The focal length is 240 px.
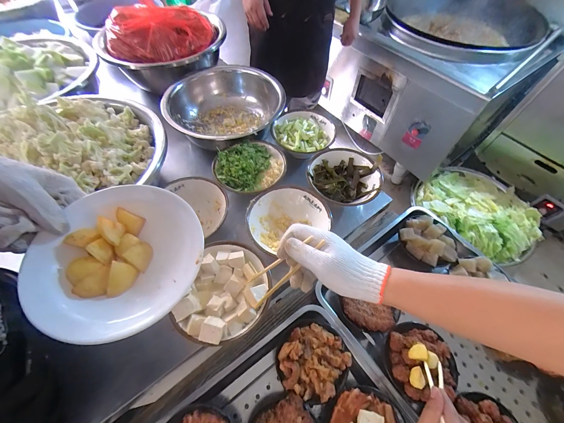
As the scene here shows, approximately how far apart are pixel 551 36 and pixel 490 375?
159.3 centimetres

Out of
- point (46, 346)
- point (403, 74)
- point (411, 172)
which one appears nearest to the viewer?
point (46, 346)

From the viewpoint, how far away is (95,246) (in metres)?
0.264

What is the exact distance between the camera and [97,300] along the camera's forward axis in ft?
0.842

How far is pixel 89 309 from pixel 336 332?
0.403 m

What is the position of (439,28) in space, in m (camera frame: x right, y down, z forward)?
(0.946, -1.100, 1.448)

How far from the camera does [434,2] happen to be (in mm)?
1456

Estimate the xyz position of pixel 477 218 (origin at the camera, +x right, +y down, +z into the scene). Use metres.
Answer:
(0.996, 0.033, 1.224)

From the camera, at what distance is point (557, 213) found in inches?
48.92

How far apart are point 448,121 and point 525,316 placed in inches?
45.70

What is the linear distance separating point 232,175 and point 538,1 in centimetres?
199.3

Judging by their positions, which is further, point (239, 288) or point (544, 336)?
point (239, 288)

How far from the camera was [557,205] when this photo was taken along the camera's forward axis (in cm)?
122.7

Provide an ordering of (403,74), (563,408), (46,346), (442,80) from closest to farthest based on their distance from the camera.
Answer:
1. (46,346)
2. (563,408)
3. (442,80)
4. (403,74)

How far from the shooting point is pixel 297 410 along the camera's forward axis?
392 mm

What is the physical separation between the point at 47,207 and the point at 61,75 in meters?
0.670

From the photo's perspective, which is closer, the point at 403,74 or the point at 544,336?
the point at 544,336

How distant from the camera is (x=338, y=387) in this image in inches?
16.63

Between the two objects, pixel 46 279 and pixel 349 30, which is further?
pixel 349 30

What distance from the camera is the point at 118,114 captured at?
592mm

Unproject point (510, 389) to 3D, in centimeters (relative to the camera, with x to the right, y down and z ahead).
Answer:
(42.3, 32.9, 44.5)

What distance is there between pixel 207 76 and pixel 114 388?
2.708 ft

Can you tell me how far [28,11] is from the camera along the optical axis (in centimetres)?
83.6
